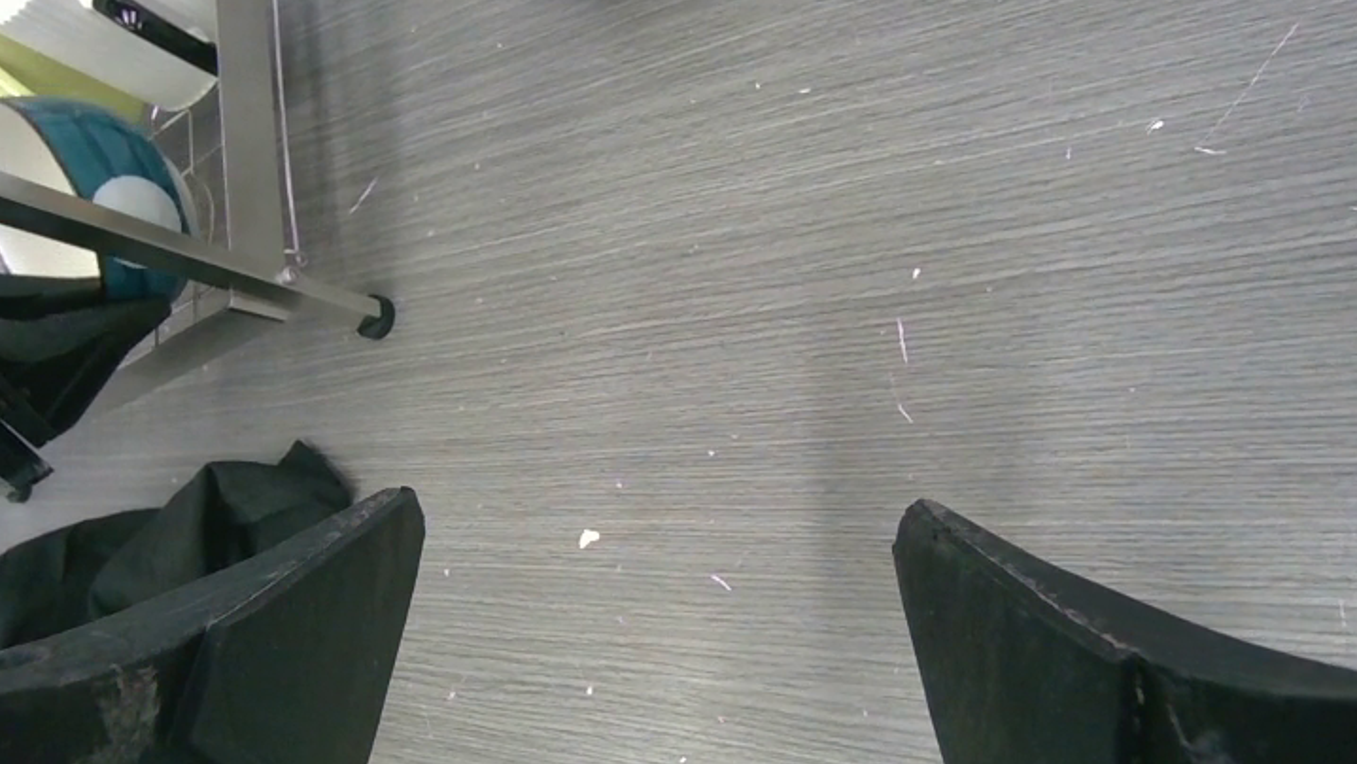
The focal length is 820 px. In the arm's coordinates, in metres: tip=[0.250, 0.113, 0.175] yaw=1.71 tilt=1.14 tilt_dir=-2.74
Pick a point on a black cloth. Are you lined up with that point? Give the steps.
Black cloth: pixel (110, 560)
Spot straight below the gripper: (890, 541)
Gap right in the picture ~ -0.395 m
Gap up in the picture ~ -0.003 m
Picture right, in the arm's axes = (cos(yaw), sin(yaw)) = (cos(1.71), sin(1.71)) = (-0.139, 0.990)
Picture up, in the arm's axes = (-sin(yaw), cos(yaw)) = (-0.990, -0.139)
Move = gap right * picture right + gap up * picture up = -0.395 * (-0.139, 0.990) + (-0.003) * (-0.990, -0.139) = (0.058, -0.391) m
New position = tip + move = (0.250, 0.113) + (0.058, -0.391) = (0.308, -0.278) m
Length of the move = sqrt(0.058**2 + (-0.391)**2) = 0.395 m
Lined up (within 0.02 m)? 0.395 >= 0.02, so no
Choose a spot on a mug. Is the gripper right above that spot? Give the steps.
Mug: pixel (53, 140)
Spot straight below the gripper: (890, 541)
Gap right in the picture ~ -0.316 m
Gap up in the picture ~ 0.176 m
Picture right, in the arm's axes = (cos(yaw), sin(yaw)) = (cos(1.71), sin(1.71)) = (-0.139, 0.990)
Picture up, in the arm's axes = (-sin(yaw), cos(yaw)) = (-0.990, -0.139)
Move = gap right * picture right + gap up * picture up = -0.316 * (-0.139, 0.990) + 0.176 * (-0.990, -0.139) = (-0.130, -0.337) m
New position = tip + move = (0.250, 0.113) + (-0.130, -0.337) = (0.120, -0.224) m
Length of the move = sqrt((-0.130)**2 + (-0.337)**2) = 0.361 m
Lined up (within 0.02 m)? 0.361 >= 0.02, so no
